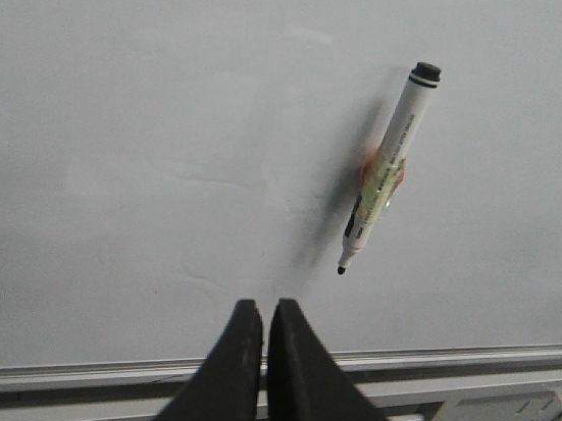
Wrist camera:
Q1. How far away does point <470, 128> sit from the point where this was shot? Answer in a sentence.
A1. Point <470, 128> has a depth from the camera of 11.6 inches.

Q2. For my depth test, please say which of point <355, 79> and point <108, 390> is the farther object. Answer in a sentence.
A2. Checking point <355, 79> against point <108, 390>, the farther from the camera turns out to be point <108, 390>.

Q3. Please estimate how far point <108, 390> lies from point <121, 128>. Tell me briefly.
A3. Straight-line distance, point <108, 390> to point <121, 128>: 8.1 inches.

Q4. Can you tell how far point <121, 128> is from the camera? Answer in a sentence.
A4. From the lens, point <121, 128> is about 9.1 inches away.

Q5. Say whether point <78, 12> sits closer to the lens than point <314, 406> does. Answer yes or no.
A5. No.

Q6. How far is point <310, 120> from where the picture was taken? Answer in a sentence.
A6. Seen from the camera, point <310, 120> lies at a depth of 10.2 inches.

